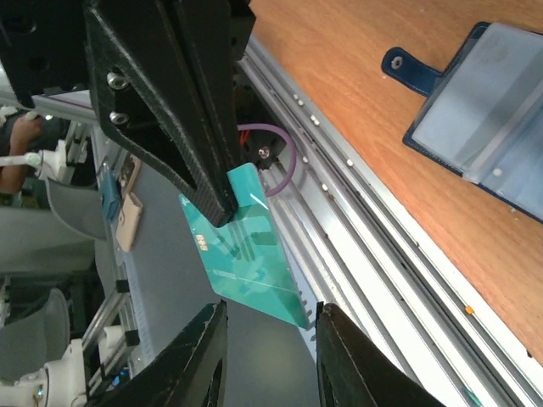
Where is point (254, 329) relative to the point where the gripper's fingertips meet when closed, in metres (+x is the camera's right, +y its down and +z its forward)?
(-0.019, 0.120, 0.303)

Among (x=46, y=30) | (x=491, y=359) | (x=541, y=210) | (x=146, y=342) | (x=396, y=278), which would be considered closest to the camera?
(x=46, y=30)

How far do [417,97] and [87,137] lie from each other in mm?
1162

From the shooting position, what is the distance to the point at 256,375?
0.387 meters

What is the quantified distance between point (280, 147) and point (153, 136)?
26.4 cm

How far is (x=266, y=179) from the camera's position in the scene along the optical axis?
1.349 feet

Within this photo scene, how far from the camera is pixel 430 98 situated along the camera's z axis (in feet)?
0.860

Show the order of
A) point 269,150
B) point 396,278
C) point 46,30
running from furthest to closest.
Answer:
point 269,150
point 396,278
point 46,30

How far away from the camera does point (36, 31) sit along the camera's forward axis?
0.105 meters

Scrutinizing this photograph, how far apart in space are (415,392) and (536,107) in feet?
0.776

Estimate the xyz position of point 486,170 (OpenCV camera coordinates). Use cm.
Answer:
(15.2, -2.1, 23.1)

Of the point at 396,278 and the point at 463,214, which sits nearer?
the point at 463,214

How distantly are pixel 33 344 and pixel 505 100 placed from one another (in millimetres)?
1739

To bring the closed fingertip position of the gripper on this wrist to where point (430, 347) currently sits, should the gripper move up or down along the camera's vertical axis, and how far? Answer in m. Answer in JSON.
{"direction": "down", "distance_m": 0.078}

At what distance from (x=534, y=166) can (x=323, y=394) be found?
0.211m

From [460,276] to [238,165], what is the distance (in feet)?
0.697

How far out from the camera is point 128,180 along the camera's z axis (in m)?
0.730

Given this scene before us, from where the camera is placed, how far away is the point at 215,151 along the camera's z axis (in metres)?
0.111

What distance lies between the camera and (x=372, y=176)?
0.308 meters

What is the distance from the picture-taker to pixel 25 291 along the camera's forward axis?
2730 mm

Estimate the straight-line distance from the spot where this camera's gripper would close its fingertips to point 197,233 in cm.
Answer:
7.6

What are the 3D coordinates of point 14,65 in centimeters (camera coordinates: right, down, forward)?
(-8.9, -4.7, 11.6)

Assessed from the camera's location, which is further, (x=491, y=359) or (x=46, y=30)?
(x=491, y=359)

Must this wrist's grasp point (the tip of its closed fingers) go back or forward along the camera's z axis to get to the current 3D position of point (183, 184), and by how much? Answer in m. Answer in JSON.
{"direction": "forward", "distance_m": 0.030}

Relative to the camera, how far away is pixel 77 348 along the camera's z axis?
2.670ft

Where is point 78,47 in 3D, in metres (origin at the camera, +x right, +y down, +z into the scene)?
(-0.068, -0.055, 0.118)
